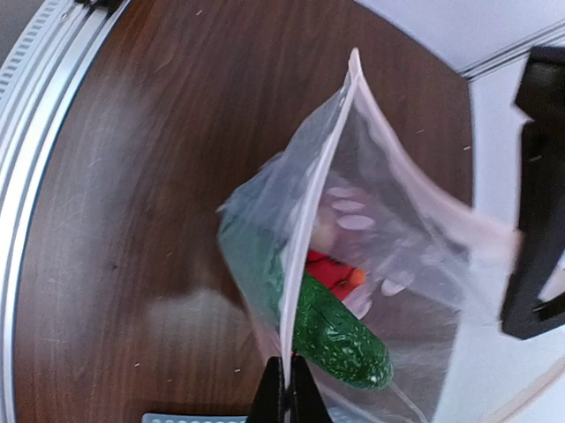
am i right that the point at (x=524, y=241) is further from camera than the point at (x=380, y=107) no
From the viewpoint of this shot, is the point at (x=184, y=248) under 6in away? no
Distance to the point at (x=295, y=18) exceeds distance to the point at (x=242, y=167) by how much? 2.2in
Looking at this photo, is the point at (x=449, y=324) or the point at (x=51, y=174) farther from where the picture was taken? the point at (x=449, y=324)
So how far is the point at (x=242, y=167) from the point at (x=380, y=107)? 10.1in
dist the point at (x=184, y=248) to the point at (x=51, y=174)? 7.0in
Report the point-to-point distance between the point at (x=524, y=241) and the point at (x=449, y=324). 20.5in
